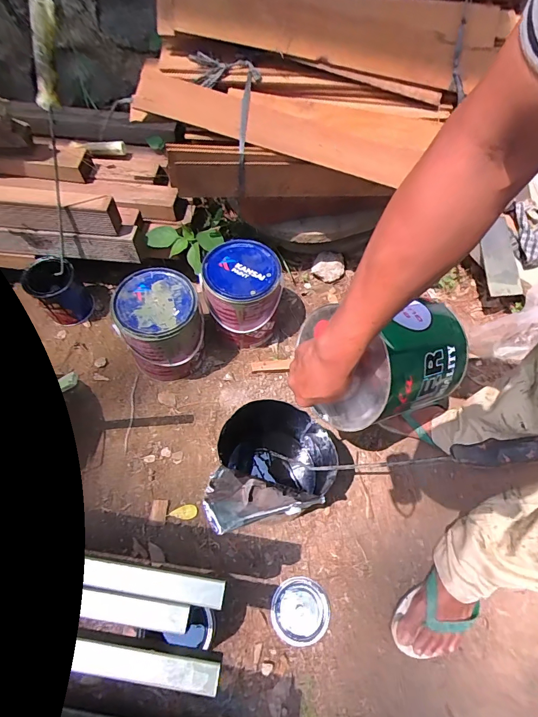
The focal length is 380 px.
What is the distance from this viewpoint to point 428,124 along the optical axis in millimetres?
727

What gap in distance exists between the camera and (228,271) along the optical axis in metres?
0.803

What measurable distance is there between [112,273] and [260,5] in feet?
2.188

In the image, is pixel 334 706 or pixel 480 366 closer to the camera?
pixel 334 706

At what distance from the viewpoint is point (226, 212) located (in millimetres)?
1062

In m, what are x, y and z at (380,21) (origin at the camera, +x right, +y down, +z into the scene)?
(0.197, -0.595, 0.690)

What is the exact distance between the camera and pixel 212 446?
0.831 meters

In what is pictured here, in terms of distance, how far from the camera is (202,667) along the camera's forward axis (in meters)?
0.403

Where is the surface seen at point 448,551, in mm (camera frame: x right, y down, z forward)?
(326, 353, 691)

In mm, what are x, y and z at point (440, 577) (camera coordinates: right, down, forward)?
(302, 387, 668)

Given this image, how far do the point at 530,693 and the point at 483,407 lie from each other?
1.638ft

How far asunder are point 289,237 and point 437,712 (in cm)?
95.4

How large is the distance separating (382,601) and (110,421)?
657 millimetres

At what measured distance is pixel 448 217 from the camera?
31.1 centimetres

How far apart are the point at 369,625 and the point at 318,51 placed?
104.1 cm

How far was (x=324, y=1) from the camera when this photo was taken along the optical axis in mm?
676

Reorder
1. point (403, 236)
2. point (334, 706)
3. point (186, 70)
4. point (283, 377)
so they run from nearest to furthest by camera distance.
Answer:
1. point (403, 236)
2. point (334, 706)
3. point (186, 70)
4. point (283, 377)

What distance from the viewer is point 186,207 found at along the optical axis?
3.051ft

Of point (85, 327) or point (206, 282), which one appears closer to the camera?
point (206, 282)

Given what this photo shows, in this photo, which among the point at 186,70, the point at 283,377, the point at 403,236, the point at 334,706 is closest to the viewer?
the point at 403,236

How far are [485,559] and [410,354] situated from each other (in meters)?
0.376

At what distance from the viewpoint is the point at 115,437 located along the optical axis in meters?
0.833
